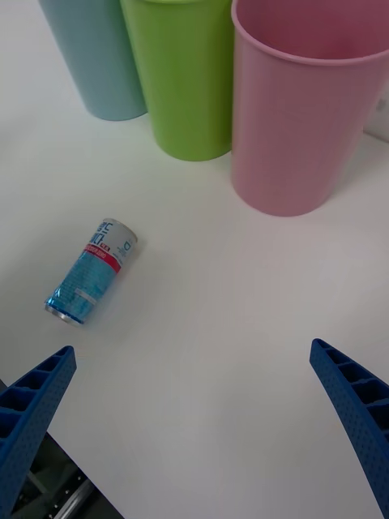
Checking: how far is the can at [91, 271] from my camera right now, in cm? Roughly 37.0 centimetres.
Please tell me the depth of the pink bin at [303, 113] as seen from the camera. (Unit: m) Around 0.293 metres.
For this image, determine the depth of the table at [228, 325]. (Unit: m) Its depth is about 0.377 metres.
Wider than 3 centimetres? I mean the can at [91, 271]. Yes
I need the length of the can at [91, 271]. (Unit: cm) Around 13.1 centimetres long.
